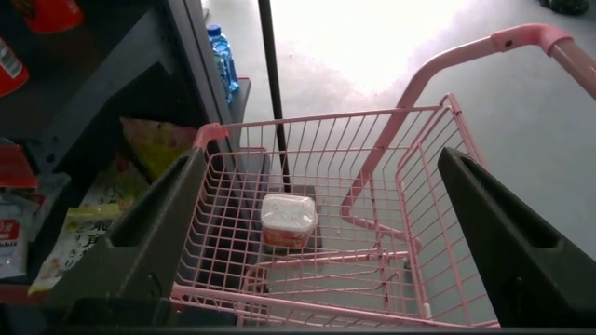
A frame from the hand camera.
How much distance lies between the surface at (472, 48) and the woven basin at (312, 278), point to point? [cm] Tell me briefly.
I can't tell, because I don't see any woven basin.

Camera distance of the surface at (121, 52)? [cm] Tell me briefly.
It's about 37.2 cm away.

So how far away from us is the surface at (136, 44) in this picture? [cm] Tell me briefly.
About 40.2 cm from the camera.

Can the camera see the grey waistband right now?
No.

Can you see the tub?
Yes.

